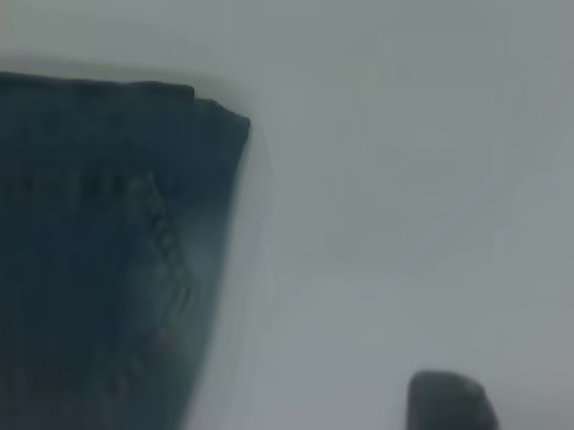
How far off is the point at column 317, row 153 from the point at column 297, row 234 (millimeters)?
42 millimeters
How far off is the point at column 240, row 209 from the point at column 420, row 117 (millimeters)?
102 millimeters
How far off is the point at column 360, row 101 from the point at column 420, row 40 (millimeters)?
45 millimeters
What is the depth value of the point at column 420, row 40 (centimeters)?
55.9 centimeters
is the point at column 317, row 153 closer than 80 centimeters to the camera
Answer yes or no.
yes
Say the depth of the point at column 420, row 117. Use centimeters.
55.2 centimeters
